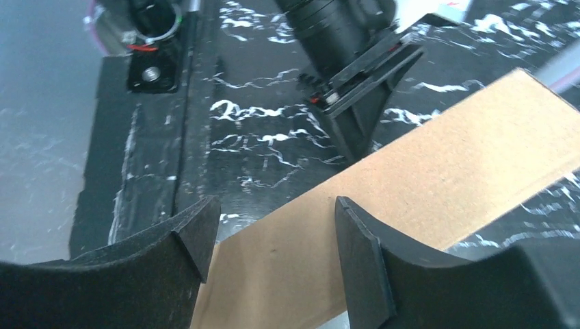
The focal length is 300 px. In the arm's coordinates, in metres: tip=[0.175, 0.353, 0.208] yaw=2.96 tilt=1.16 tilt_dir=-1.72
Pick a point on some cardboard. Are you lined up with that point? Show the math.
Cardboard: pixel (472, 164)
Where the gripper would land if it went straight down: (277, 206)
Gap right in the picture ≈ 0.099 m
Gap up in the picture ≈ 0.016 m
Picture right, in the arm's axes = (cos(yaw), sin(yaw)) = (cos(2.96), sin(2.96)) = (-0.984, 0.181)
Picture up, in the arm's axes = (-sin(yaw), cos(yaw)) = (-0.181, -0.984)
Move = gap right × picture right + gap up × picture up = 0.099 × (-0.984, 0.181) + 0.016 × (-0.181, -0.984) = (-0.100, 0.002) m
Goal = tip + move = (0.175, 0.353) + (-0.100, 0.002) = (0.075, 0.355) m
Length of the move = √((-0.100)² + 0.002²) = 0.100 m
Lined up (within 0.02 m)? 0.100 ≥ 0.02, so no
